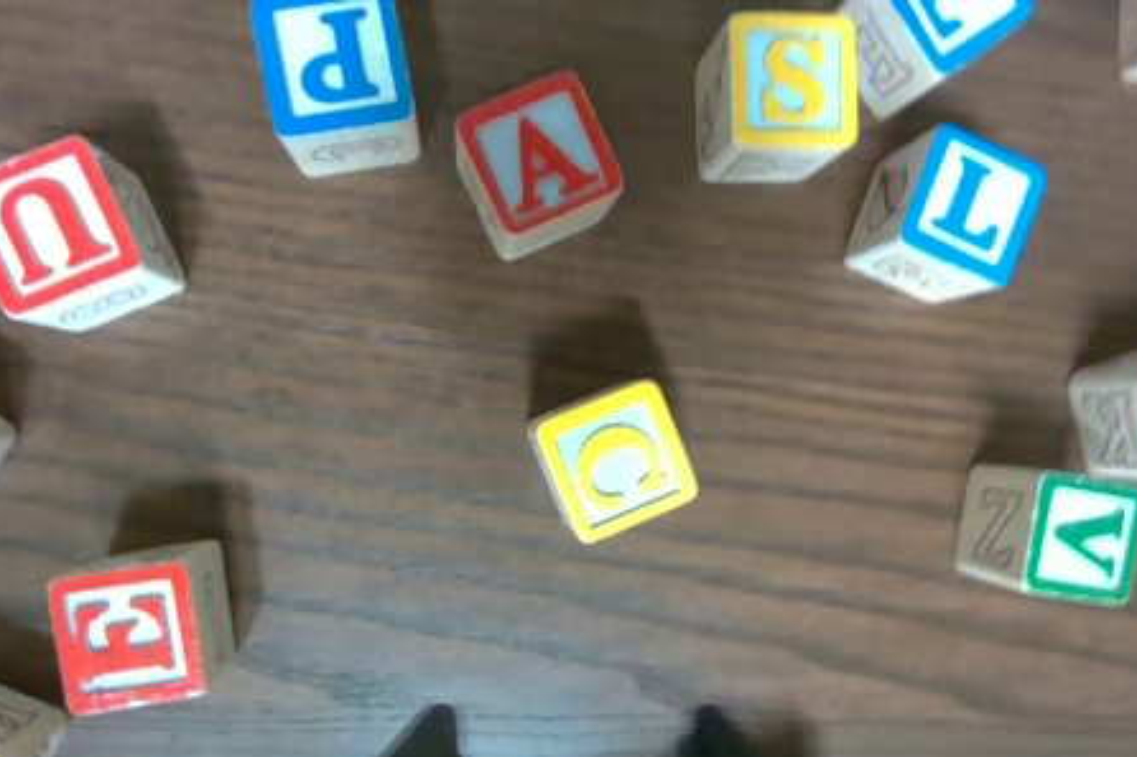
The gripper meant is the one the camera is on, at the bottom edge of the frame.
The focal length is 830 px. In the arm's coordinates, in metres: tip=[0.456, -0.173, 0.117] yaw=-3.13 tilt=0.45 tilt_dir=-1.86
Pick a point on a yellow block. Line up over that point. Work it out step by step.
Yellow block: at (605, 442)
Where the gripper would land: (492, 578)
Offset right in the picture ≈ 0.023 m
Offset up in the picture ≈ 0.036 m
Picture right, in the arm's axes = (cos(yaw), sin(yaw)) = (cos(-3.13), sin(-3.13)) = (-1.000, -0.012)
Picture up, in the arm's axes = (-sin(yaw), cos(yaw)) = (0.012, -1.000)
Move = offset right × picture right + offset up × picture up = 0.023 × (-1.000, -0.012) + 0.036 × (0.012, -1.000) = (-0.023, -0.036) m
Goal = tip + move = (0.456, -0.173) + (-0.023, -0.036) = (0.433, -0.209) m
Length of the move = √((-0.023)² + (-0.036)²) = 0.043 m
Lined up to begin with (within 0.02 m)? 0.043 ≥ 0.02, so no
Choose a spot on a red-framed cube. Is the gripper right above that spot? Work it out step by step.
Red-framed cube: at (57, 215)
Where the gripper would land: (492, 578)
Offset right in the picture ≈ -0.092 m
Offset up in the picture ≈ 0.082 m
Picture right, in the arm's axes = (cos(yaw), sin(yaw)) = (cos(-3.13), sin(-3.13)) = (-1.000, -0.012)
Picture up, in the arm's axes = (-sin(yaw), cos(yaw)) = (0.012, -1.000)
Move = offset right × picture right + offset up × picture up = -0.092 × (-1.000, -0.012) + 0.082 × (0.012, -1.000) = (0.093, -0.081) m
Goal = tip + move = (0.456, -0.173) + (0.093, -0.081) = (0.549, -0.254) m
Length of the move = √(0.093² + (-0.081)²) = 0.123 m
Lined up (within 0.02 m)? 0.123 ≥ 0.02, so no
